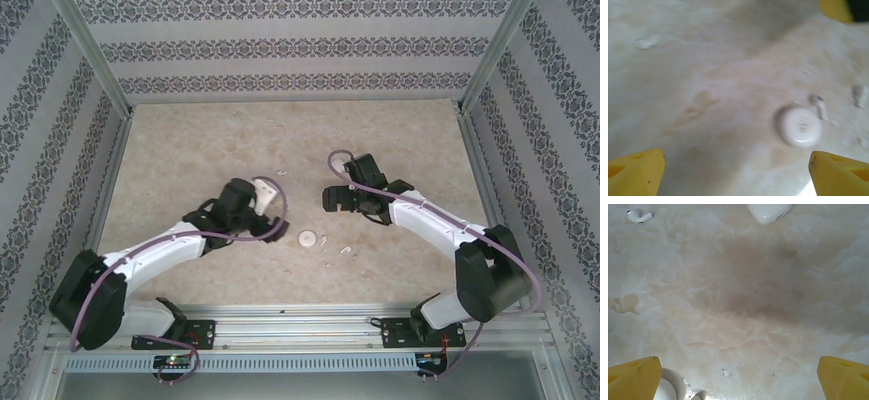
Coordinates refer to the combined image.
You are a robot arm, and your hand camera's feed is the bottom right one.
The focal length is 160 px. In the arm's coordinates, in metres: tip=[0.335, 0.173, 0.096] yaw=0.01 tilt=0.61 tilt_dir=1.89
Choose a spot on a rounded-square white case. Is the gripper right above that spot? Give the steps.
Rounded-square white case: at (769, 211)
Where the gripper would land: (755, 345)
Error right in the image ~ 0.019 m
Error up in the image ~ 0.144 m
Image right, in the arm's axes = (cos(yaw), sin(yaw)) = (cos(0.01), sin(0.01)) = (1.000, 0.010)
Image up, in the arm's axes = (-sin(yaw), cos(yaw)) = (-0.010, 1.000)
Move = error right * image right + error up * image up = 0.019 * (1.000, 0.010) + 0.144 * (-0.010, 1.000) = (0.018, 0.144) m
Goal = tip + move = (0.335, 0.173) + (0.018, 0.144) = (0.353, 0.317) m
Distance to move = sqrt(0.018**2 + 0.144**2) = 0.145 m
Lined up (within 0.02 m)? 0.145 >= 0.02, so no
